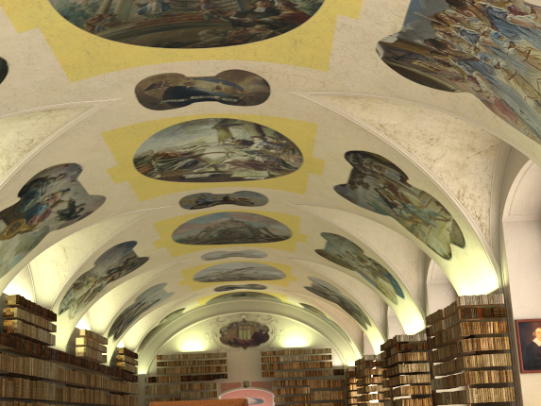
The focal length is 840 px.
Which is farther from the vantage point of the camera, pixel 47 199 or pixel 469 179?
pixel 47 199

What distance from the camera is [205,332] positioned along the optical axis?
41318 millimetres

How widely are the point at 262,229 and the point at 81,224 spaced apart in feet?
23.1

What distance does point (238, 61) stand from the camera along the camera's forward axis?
13.9 metres

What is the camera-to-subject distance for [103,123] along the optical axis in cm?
1577

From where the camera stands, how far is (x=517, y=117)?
12013 mm

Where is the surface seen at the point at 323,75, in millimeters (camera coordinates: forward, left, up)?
(13975, -878, 2131)

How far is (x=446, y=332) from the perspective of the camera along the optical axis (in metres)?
17.4

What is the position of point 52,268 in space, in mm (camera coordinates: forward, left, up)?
(23646, 6198, -1864)

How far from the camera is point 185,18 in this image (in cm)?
1238

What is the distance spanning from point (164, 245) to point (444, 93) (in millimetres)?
15546

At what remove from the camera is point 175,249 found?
91.3 ft

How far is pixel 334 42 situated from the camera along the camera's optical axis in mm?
12726

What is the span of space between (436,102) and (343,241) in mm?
11808

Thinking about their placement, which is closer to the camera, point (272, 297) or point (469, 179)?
point (469, 179)

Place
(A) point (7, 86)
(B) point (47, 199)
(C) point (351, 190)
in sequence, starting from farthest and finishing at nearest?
(C) point (351, 190)
(B) point (47, 199)
(A) point (7, 86)

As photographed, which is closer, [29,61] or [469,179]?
[29,61]

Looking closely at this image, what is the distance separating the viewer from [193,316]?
41.5 meters

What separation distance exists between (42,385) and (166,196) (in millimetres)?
5994

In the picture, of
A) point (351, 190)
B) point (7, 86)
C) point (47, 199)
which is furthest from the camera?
point (351, 190)

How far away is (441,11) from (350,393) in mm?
29918

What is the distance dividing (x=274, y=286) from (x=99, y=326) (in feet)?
28.9

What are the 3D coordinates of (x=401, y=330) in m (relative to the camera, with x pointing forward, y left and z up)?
(31.51, -4.92, -4.80)
